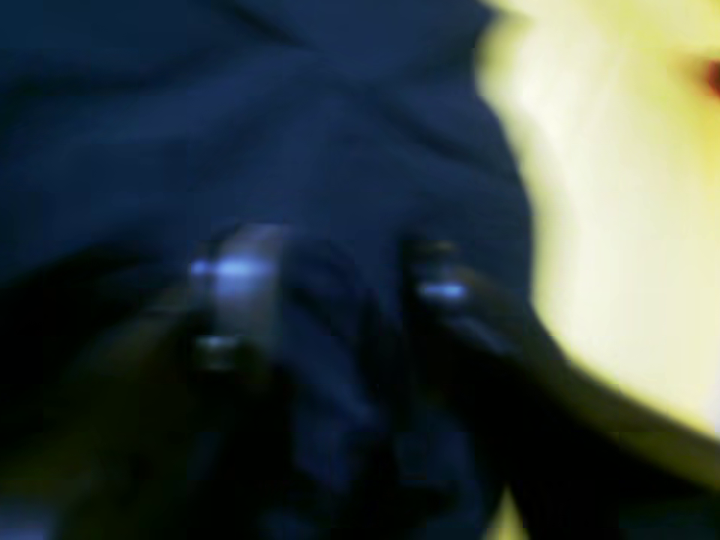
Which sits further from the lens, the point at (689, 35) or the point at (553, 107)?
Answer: The point at (689, 35)
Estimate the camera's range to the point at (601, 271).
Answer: Around 30.0 centimetres
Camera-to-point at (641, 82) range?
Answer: Around 35.8 centimetres
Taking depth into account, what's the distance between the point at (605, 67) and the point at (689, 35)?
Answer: Around 15.7 centimetres
